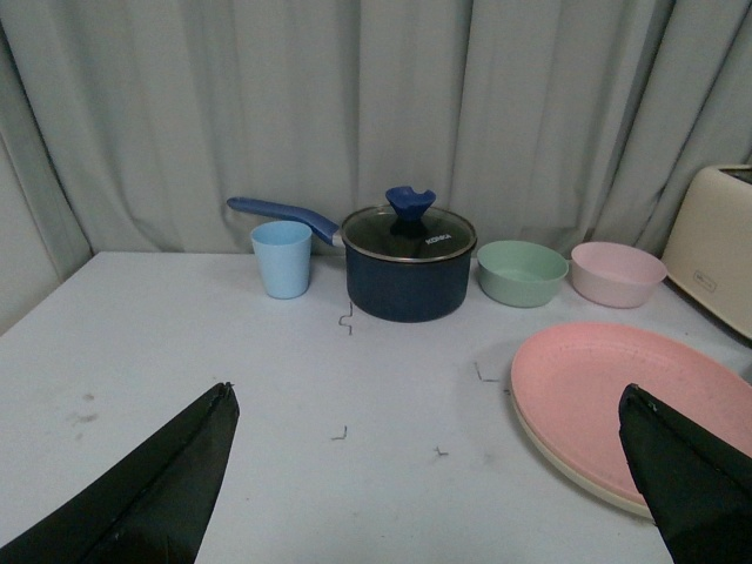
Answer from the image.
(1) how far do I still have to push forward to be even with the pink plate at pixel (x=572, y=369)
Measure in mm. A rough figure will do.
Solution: 299 mm
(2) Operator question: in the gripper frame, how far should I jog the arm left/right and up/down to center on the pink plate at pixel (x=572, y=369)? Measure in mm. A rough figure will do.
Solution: Right 196 mm, down 245 mm
